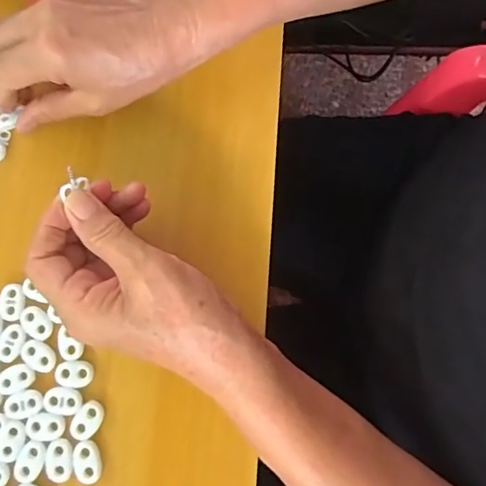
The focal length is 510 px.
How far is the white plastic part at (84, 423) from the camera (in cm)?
29.8
